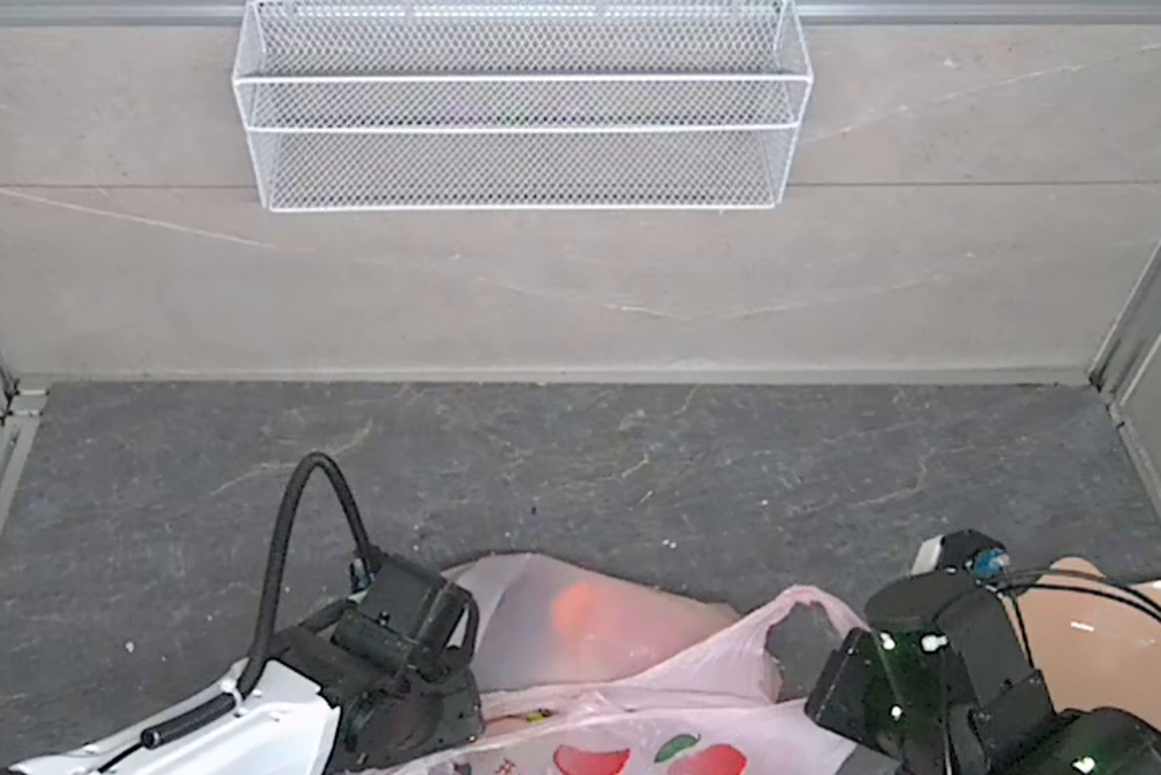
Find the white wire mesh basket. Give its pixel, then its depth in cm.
(348, 121), 95.5 cm
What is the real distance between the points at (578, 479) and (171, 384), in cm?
44.5
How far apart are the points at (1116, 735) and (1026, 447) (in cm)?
68.7
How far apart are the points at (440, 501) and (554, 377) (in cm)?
21.0
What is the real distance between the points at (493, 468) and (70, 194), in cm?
47.4
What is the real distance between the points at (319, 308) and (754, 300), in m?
0.445
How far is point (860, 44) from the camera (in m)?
0.991
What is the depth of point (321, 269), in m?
1.172
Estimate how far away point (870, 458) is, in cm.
117.6
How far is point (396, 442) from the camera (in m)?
1.187
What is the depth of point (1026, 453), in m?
1.180
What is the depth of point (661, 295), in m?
1.189
